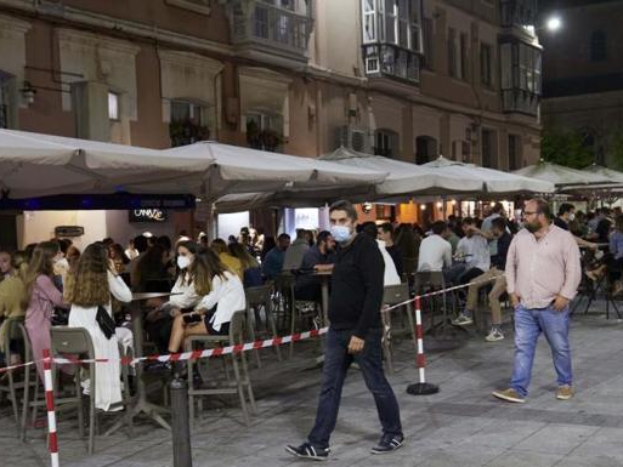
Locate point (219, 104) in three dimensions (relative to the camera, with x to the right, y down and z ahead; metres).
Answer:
(-2.09, -2.91, 20.43)

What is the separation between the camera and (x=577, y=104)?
59.3m

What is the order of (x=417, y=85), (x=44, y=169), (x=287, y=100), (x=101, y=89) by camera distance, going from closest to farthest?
(x=44, y=169)
(x=101, y=89)
(x=287, y=100)
(x=417, y=85)

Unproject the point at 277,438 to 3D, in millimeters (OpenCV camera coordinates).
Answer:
(-284, 1714, 7537)

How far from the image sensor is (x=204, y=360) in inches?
437

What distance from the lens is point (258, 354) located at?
11.3 meters

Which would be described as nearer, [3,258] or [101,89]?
[3,258]

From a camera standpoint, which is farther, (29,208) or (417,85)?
(417,85)

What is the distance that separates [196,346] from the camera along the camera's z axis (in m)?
8.47

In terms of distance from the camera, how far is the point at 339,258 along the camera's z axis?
6767 millimetres

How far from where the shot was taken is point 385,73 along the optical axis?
25861 millimetres

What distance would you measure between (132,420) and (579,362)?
5269 mm

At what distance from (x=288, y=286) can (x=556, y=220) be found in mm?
4640

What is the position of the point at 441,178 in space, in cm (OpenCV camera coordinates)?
(226, -95, 1563)

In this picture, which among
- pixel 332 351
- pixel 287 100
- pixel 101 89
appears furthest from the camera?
pixel 287 100

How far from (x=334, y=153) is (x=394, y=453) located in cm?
1058

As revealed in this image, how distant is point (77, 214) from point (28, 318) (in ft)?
31.4

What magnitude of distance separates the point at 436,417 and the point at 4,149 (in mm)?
4592

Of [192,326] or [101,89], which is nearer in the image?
[192,326]

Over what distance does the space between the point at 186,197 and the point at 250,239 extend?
4.95 metres

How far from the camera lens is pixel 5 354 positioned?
28.8 feet

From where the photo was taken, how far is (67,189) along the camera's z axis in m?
13.0

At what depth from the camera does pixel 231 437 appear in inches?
301
